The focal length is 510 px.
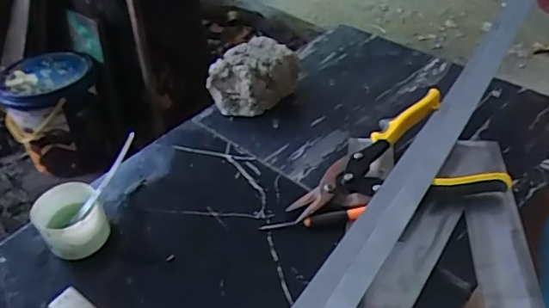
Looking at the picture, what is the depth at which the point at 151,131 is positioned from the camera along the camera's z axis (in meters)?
1.388

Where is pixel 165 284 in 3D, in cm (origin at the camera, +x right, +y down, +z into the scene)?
(-10.8, 12.9, 50.6)

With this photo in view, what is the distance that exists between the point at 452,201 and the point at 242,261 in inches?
9.25

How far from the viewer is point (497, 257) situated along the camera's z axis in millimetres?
509

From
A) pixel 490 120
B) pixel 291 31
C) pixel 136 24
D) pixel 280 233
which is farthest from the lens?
pixel 291 31

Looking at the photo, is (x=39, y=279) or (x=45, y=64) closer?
(x=39, y=279)

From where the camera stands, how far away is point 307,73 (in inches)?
29.92

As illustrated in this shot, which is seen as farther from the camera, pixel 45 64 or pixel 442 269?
pixel 45 64

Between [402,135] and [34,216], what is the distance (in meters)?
0.418

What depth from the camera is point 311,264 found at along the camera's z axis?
1.701 feet

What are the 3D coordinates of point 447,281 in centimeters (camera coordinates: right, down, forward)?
(16.7, 12.3, 49.2)

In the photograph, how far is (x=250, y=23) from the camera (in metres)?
1.798

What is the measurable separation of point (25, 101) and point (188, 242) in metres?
0.758

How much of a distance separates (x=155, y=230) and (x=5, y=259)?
16.1 cm

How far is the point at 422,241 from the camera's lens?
52.6cm

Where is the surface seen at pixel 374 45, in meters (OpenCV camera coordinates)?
(0.157, -0.170, 0.800)

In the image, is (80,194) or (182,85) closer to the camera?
(80,194)

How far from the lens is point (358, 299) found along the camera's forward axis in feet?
1.563

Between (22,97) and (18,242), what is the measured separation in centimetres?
64.0

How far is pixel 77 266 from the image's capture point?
540mm

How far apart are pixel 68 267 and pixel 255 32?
133.4 cm

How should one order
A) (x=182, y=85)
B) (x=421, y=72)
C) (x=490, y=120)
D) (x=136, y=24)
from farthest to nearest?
(x=182, y=85) > (x=136, y=24) > (x=421, y=72) > (x=490, y=120)

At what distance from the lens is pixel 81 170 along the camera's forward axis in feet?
4.172
